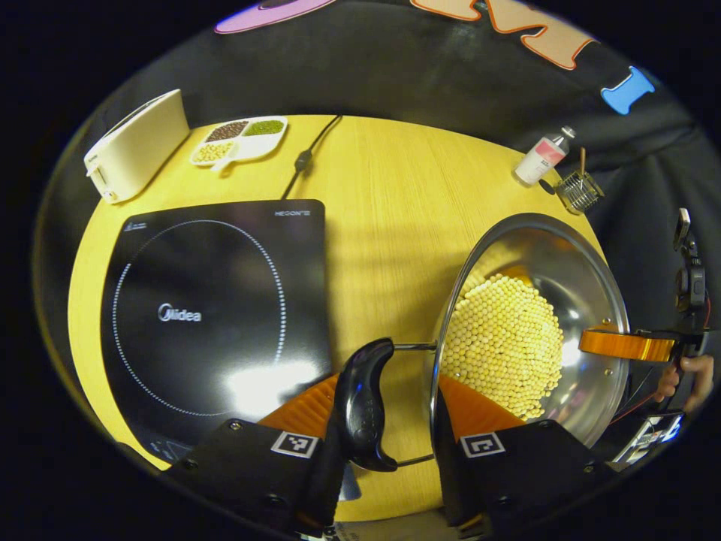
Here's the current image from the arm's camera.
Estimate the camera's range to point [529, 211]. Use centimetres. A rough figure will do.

36cm

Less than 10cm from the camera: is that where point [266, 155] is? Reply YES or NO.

NO

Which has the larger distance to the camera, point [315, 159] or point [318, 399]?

point [315, 159]

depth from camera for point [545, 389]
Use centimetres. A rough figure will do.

15cm

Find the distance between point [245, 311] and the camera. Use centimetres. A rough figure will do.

17cm

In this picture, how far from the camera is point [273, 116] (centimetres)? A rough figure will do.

34cm

